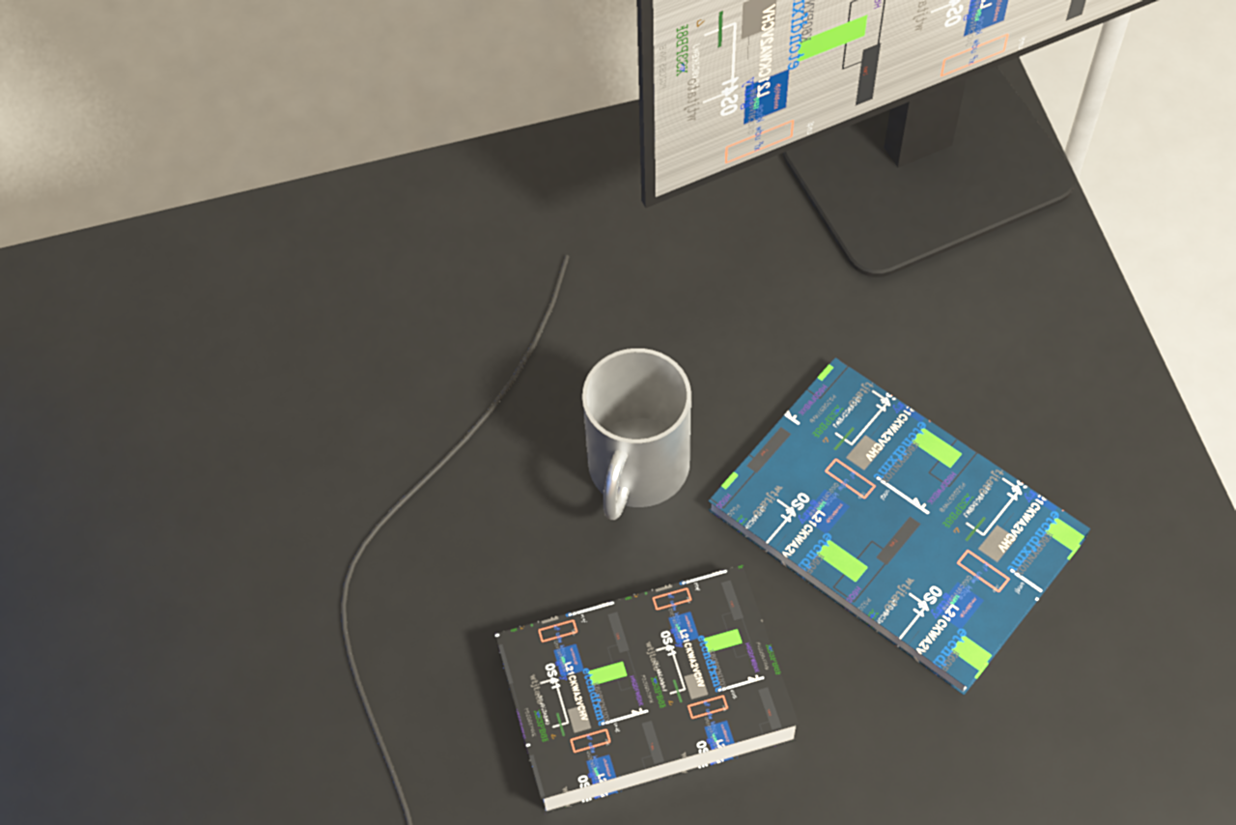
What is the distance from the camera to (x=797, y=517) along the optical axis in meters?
1.507

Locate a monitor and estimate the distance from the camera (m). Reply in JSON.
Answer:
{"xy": [845, 73], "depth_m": 1.497}

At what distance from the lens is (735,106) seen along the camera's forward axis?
4.813ft

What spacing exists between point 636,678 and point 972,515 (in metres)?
0.301

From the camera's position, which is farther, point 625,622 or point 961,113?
point 961,113

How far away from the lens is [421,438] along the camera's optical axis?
5.150ft

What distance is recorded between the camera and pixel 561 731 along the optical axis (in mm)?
1408

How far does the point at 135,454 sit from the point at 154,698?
216 mm

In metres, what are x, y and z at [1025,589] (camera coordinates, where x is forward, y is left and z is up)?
(1.473, -0.315, -0.137)

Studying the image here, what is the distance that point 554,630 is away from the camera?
4.747 feet

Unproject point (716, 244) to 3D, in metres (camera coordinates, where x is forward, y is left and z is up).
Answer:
(1.654, -0.085, 0.145)

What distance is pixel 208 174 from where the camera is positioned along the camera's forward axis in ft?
8.574

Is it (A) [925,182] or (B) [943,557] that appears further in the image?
(A) [925,182]

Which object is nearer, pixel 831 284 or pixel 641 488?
pixel 641 488

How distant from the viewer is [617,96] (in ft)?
8.728

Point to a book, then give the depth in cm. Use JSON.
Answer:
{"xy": [899, 524], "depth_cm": 150.2}

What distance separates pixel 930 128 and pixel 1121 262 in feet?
3.119

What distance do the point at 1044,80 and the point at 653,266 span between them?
1204mm

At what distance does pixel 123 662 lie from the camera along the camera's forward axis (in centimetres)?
148.2
